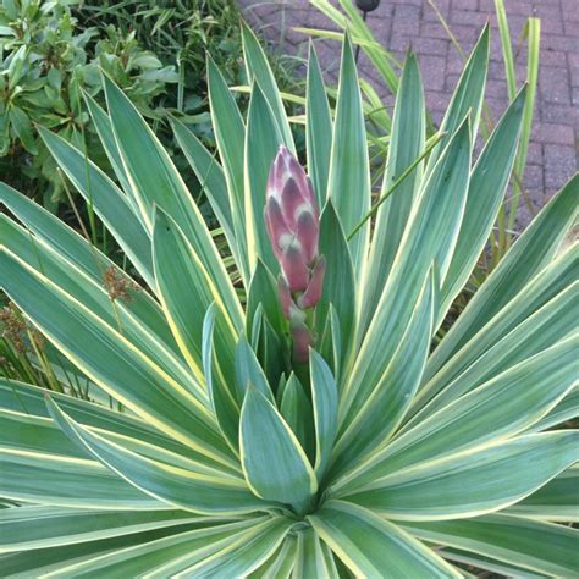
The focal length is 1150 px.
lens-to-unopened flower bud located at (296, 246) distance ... 1.2 m.
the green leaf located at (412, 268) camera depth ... 1.4 m.
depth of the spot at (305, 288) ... 1.2 m.
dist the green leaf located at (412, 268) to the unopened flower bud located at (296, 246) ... 0.3 m.
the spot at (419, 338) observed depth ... 1.3 m.
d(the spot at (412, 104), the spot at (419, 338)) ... 0.4 m.
